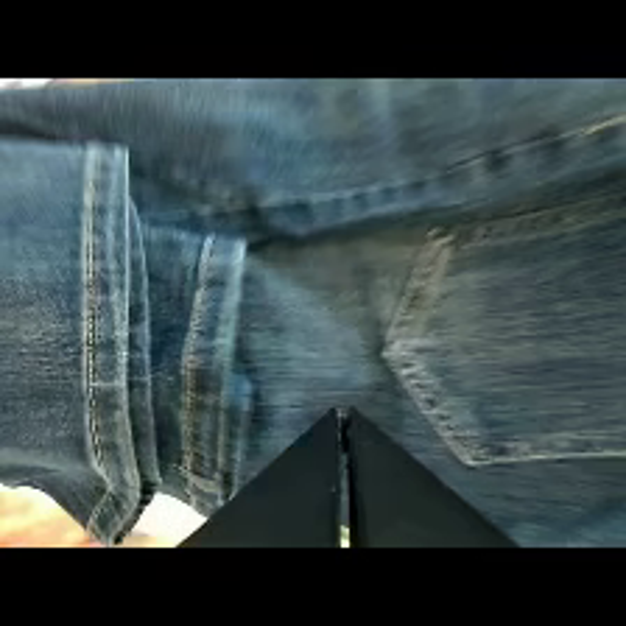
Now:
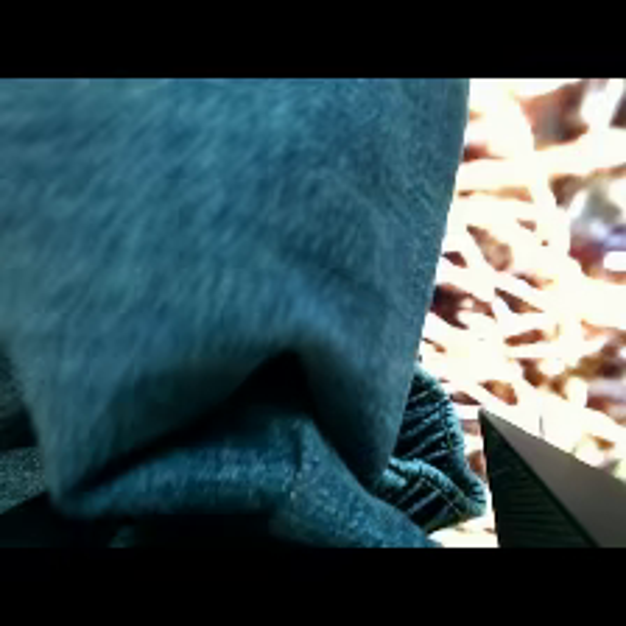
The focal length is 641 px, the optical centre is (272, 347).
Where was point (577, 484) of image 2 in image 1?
on the gripper
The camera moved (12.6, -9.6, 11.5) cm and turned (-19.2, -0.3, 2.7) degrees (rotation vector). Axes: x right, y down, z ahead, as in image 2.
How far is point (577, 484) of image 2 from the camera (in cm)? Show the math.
Same point in image 1: it moves with the camera, so can't triangulate
Depth ≈ 12.2 cm
